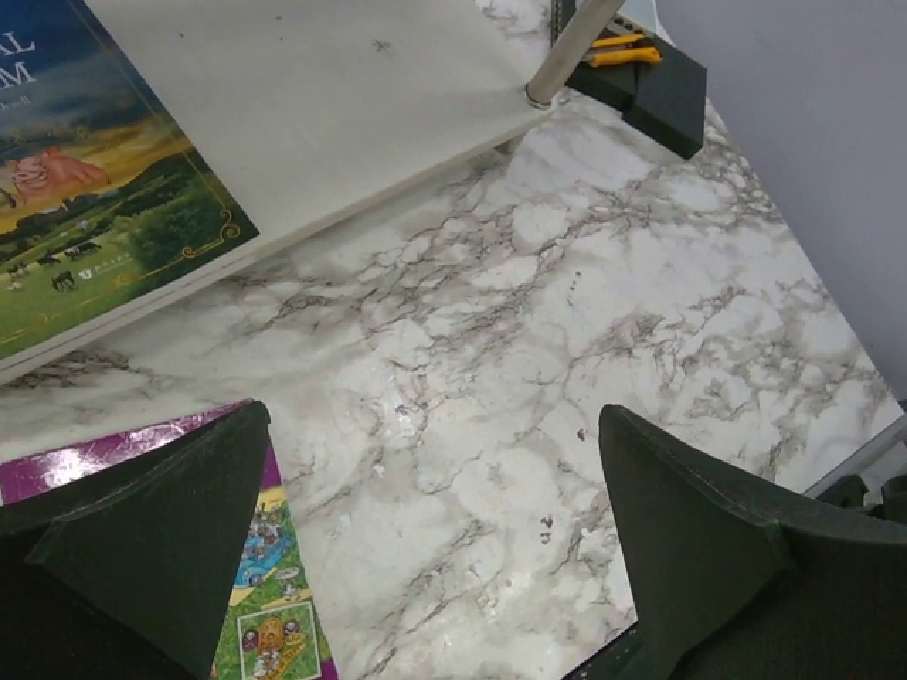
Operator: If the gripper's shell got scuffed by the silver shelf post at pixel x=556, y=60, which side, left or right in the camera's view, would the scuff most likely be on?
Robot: Right
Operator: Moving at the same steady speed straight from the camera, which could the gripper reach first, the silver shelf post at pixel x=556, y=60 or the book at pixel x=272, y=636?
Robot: The book
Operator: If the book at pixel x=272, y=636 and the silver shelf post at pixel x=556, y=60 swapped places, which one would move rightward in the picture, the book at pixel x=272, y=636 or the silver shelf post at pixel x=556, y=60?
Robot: The book
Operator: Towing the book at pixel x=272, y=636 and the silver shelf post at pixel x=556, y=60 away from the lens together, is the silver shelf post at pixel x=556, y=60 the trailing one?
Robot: No
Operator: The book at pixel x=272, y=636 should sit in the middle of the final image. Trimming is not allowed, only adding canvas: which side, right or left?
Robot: Left
